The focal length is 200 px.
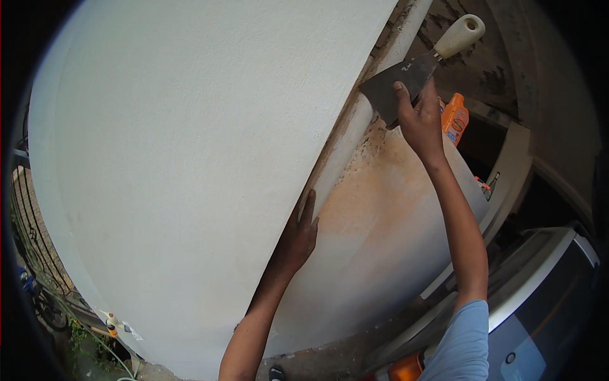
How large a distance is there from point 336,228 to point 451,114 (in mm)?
591

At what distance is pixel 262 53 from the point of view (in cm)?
10.6

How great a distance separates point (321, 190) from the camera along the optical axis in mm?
307

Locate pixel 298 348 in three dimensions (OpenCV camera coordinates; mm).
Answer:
(-80, 1070, 1092)

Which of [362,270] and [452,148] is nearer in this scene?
[452,148]

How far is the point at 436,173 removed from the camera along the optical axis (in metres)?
0.213

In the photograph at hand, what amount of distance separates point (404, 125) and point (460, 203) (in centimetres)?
13.5

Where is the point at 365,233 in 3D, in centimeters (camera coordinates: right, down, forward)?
(15.3, 9.5, 51.4)

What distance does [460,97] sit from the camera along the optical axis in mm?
502

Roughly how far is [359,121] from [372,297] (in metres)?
0.962

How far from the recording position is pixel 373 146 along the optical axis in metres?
0.354

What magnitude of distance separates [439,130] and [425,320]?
3.728 feet

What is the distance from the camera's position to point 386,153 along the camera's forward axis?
37.6cm

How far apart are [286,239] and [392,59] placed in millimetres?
335

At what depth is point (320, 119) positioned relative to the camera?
5.83 inches

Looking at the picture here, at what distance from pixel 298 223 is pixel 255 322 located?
0.186 metres

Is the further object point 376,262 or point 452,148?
point 376,262

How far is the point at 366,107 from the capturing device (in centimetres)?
25.6

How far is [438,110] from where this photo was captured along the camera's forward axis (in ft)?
0.609

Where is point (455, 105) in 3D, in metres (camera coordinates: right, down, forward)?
(0.548, -0.351, 0.519)
